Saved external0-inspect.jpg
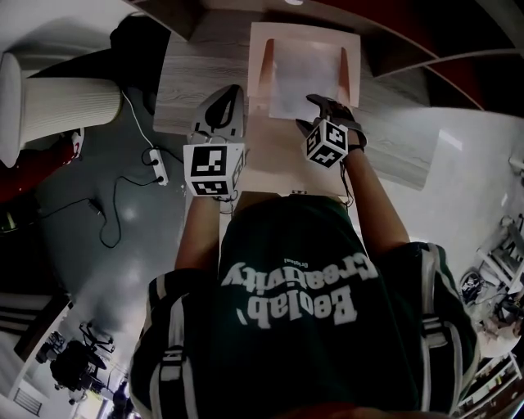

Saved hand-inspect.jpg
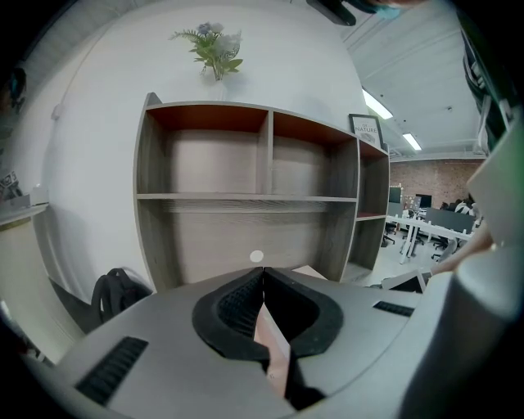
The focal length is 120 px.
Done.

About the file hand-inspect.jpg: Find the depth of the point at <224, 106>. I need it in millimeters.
Around 233 millimetres.

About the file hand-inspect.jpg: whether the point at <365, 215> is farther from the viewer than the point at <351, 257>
No.

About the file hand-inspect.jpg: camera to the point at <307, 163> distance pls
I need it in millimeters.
Around 438 millimetres.

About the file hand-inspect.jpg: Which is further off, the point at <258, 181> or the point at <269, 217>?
The point at <269, 217>.

